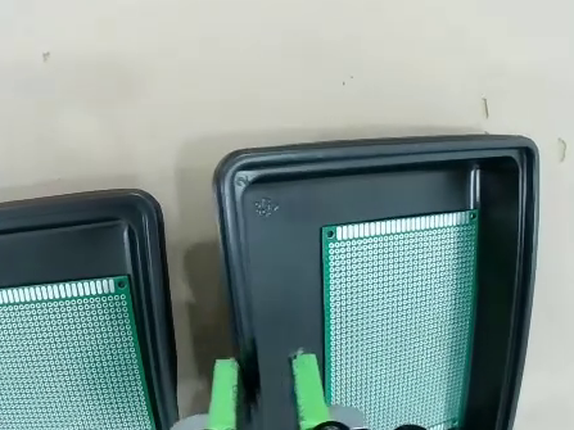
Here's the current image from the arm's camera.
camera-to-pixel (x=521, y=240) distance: 18cm
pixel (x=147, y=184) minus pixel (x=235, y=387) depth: 4cm
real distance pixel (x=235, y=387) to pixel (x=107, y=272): 7cm
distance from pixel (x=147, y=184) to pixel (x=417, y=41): 13cm
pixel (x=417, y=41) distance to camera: 19cm
